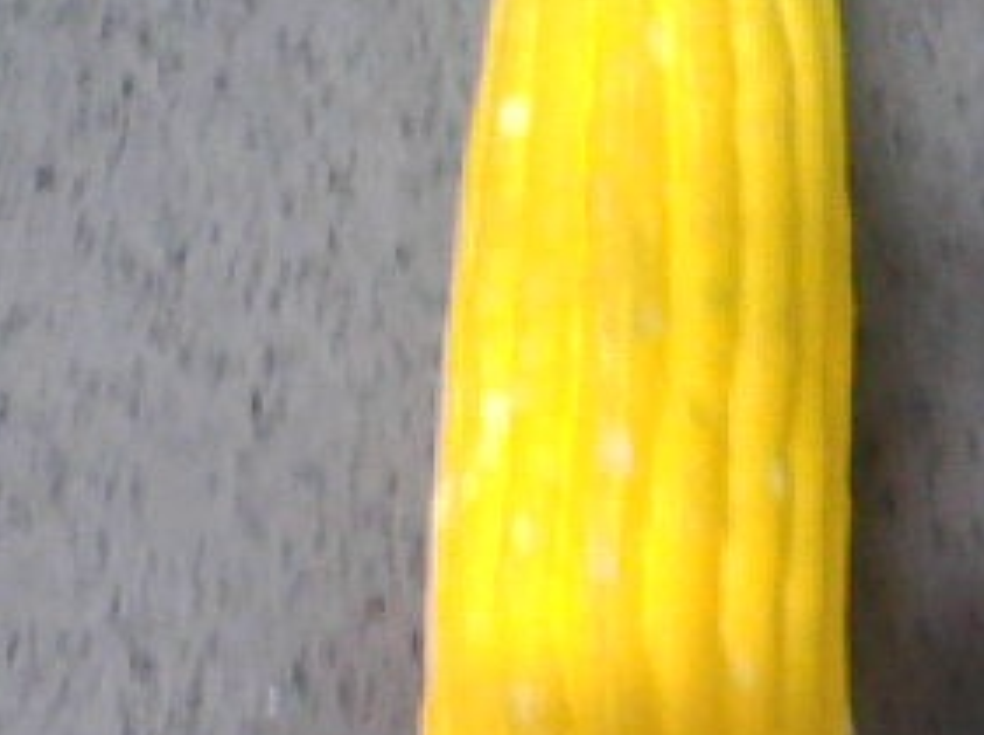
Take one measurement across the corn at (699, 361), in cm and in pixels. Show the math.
Physical span ≈ 4.8 cm
Edges: (446, 360), (848, 363)
Apparent span = √((848 - 446)² + (363 - 360)²) = 402 px
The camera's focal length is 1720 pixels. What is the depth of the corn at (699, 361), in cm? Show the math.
Distance from the camera = focal length · physical span / apparent span = 1720 · 4.8 / 402 = 20.5 cm
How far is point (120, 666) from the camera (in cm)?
23.4
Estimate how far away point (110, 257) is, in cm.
24.4
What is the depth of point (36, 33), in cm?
25.0
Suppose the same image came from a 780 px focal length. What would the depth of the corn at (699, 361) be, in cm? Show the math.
Distance from the camera = focal length · physical span / apparent span = 780 · 4.8 / 402 = 9.3 cm
